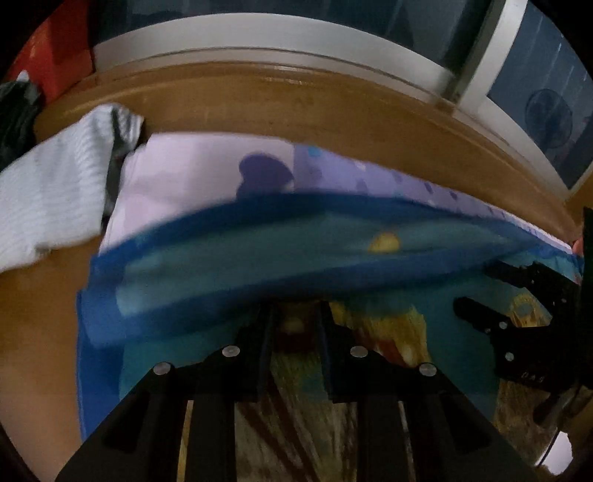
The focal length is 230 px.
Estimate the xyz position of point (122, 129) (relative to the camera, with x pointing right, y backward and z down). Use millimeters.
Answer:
(-150, -135, -107)

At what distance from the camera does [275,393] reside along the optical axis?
0.326ft

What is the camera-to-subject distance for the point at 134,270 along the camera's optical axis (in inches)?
4.60

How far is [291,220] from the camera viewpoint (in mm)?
149

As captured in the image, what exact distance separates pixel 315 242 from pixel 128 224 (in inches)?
5.24

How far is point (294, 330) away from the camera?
0.388ft

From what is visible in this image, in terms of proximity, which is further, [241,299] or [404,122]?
[404,122]

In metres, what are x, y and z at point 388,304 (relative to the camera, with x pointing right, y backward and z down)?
(0.063, -0.139, 0.035)

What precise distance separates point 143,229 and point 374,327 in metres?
0.162

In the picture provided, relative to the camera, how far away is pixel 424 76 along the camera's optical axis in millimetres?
214

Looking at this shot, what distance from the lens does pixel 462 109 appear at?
0.224 meters

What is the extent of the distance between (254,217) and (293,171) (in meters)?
0.055

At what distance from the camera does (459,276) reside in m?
0.158

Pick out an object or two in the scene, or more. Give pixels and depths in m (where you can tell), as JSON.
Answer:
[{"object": "white striped garment", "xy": [48, 193]}, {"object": "lilac dotted cloth", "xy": [185, 178], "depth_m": 0.155}, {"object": "wooden table", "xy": [333, 108], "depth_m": 0.163}]

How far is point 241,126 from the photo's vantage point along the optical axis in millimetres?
174

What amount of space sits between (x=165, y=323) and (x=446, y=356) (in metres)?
0.182
